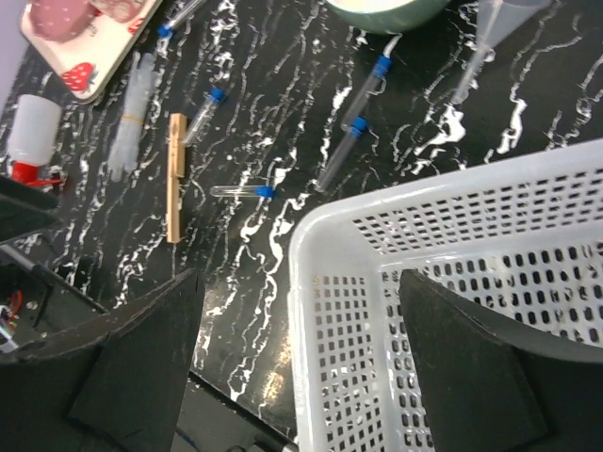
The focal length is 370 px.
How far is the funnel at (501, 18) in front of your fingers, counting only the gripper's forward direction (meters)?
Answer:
About 0.271 meters along the axis.
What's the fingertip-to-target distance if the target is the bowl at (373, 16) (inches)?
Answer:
That's about 11.4 inches.
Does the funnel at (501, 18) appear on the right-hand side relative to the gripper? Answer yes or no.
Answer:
Yes
